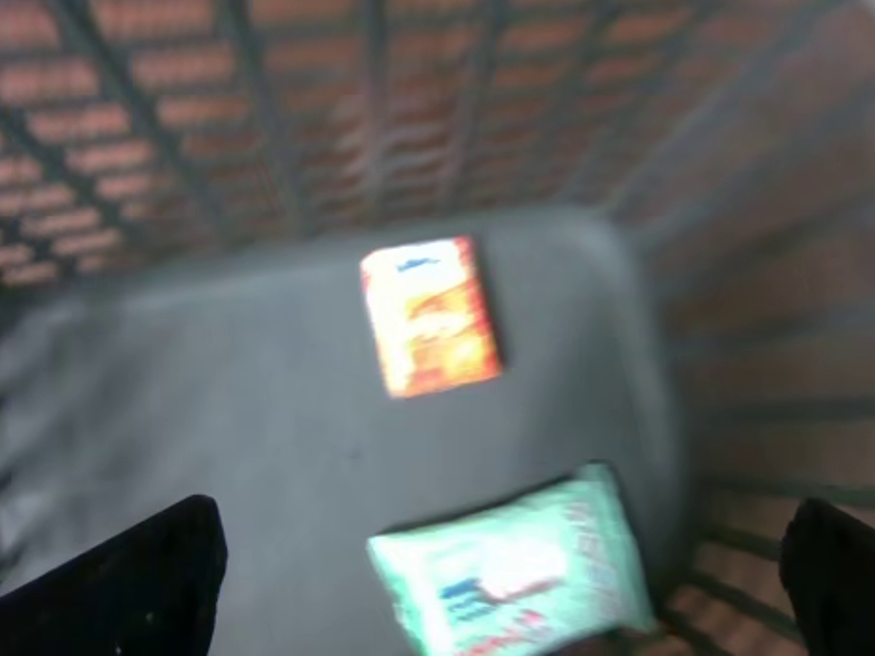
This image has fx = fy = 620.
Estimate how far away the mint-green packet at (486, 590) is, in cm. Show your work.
True size ≈ 12.5 cm
Endpoints: (399, 619), (633, 543)
Apparent size = sqrt((633 - 399)^2 + (619 - 543)^2) = 246 px
Depth = focal length * true size / apparent size = 620 * 12.5 / 246 = 31.5 cm
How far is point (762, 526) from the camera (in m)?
0.297
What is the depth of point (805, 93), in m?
0.218
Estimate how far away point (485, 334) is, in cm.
34.8
